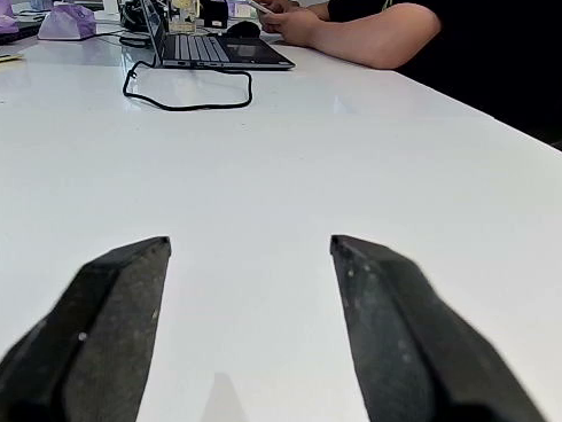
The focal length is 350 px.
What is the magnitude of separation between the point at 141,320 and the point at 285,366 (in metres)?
0.086

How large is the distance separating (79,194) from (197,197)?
0.272 feet

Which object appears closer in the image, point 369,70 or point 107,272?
point 107,272

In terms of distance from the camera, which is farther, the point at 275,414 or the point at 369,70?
the point at 369,70

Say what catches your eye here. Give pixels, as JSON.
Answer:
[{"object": "looped black cable", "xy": [189, 91]}, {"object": "open laptop", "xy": [205, 44]}]

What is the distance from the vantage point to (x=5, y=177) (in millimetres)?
251

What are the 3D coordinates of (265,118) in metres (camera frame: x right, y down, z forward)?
(-0.019, -0.108, 0.413)

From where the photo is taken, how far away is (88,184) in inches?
10.03

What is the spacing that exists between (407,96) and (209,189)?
40.5cm

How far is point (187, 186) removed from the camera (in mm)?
265

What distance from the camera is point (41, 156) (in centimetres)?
28.5

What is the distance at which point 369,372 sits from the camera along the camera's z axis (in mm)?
76

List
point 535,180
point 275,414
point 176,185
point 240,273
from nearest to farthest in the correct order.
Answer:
1. point 275,414
2. point 240,273
3. point 176,185
4. point 535,180

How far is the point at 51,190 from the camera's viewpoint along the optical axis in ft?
0.794

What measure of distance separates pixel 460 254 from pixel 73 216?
24.9cm

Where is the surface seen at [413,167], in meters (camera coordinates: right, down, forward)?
(0.122, -0.039, 0.330)

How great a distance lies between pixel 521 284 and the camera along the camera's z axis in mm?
206

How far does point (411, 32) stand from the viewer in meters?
0.675
